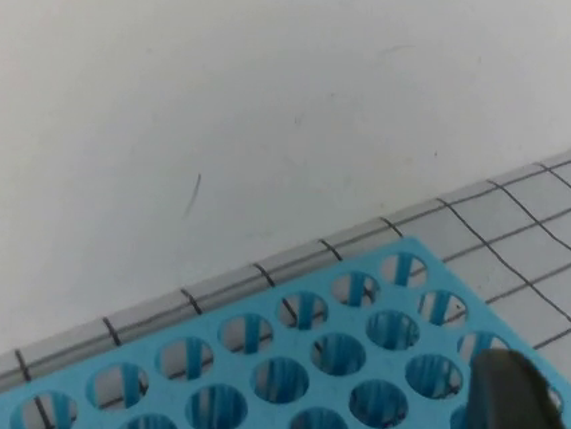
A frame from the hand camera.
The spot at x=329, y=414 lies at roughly 359 millimeters from the camera.
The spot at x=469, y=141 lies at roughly 550 millimeters from the camera.
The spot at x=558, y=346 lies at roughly 468 millimeters from the camera.
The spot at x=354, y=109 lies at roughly 473 millimeters from the camera.
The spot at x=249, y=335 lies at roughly 403 millimeters from the camera.
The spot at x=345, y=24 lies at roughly 431 millimeters from the camera.
